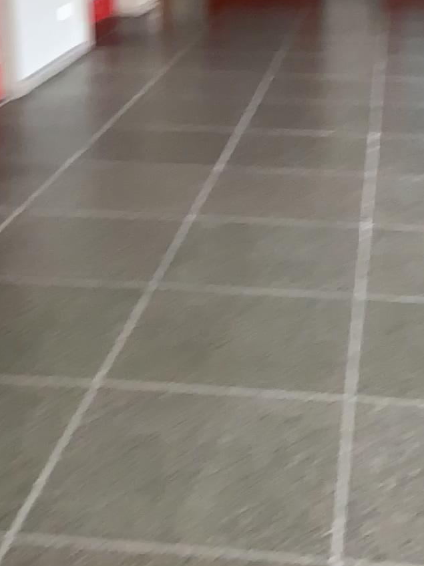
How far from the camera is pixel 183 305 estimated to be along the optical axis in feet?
11.4

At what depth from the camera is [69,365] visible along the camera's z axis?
3.09 metres

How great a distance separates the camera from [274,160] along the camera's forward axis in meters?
4.84

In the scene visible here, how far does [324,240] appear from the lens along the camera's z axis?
3.97 metres

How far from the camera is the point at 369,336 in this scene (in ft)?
10.7

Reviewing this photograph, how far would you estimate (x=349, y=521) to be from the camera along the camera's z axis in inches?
94.2

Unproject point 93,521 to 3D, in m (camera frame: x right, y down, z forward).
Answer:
(-0.26, 0.52, 2.42)

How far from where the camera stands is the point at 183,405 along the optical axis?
9.41ft

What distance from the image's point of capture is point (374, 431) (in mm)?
2738

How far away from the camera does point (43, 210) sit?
4.29 metres
